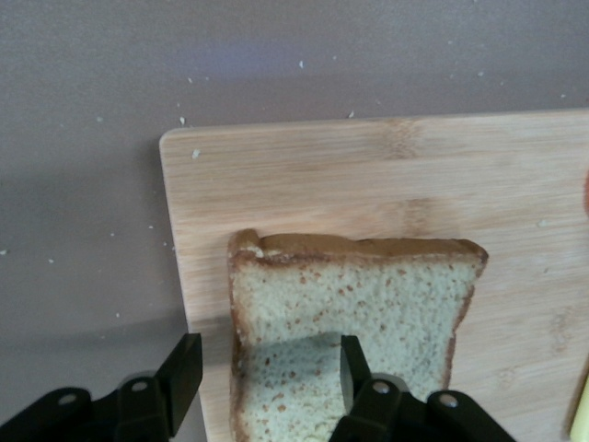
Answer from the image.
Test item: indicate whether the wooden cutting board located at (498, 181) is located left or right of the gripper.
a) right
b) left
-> a
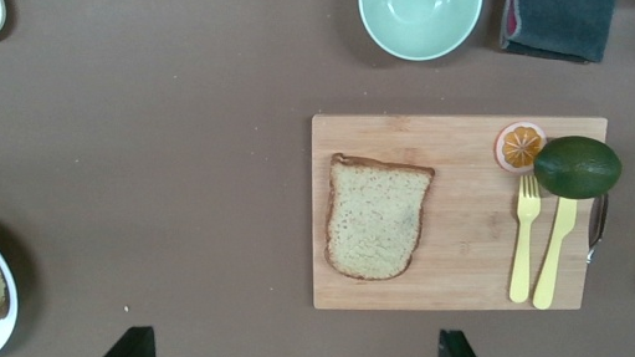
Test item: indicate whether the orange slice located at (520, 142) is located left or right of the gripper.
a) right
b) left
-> a
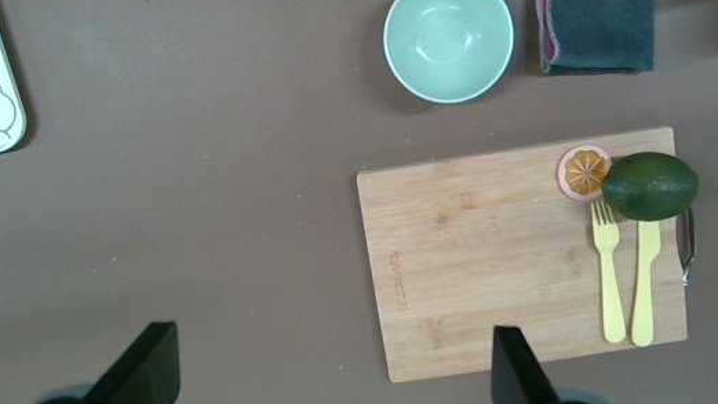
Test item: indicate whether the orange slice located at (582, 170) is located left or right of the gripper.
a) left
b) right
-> b
